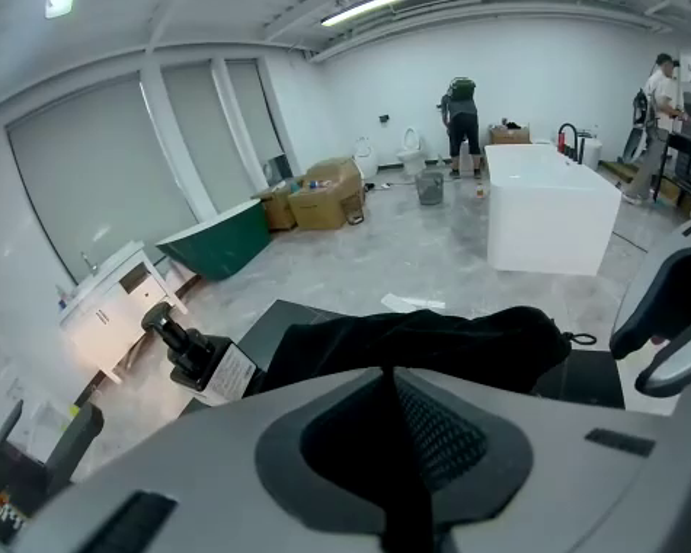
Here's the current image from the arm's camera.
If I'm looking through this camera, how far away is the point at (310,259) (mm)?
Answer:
2075mm
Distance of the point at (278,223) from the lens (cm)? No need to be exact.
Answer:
276cm
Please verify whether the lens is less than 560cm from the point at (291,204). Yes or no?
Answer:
yes
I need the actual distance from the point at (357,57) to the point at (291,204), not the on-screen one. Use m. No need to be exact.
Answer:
3.21m
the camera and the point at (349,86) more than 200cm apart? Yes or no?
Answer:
yes
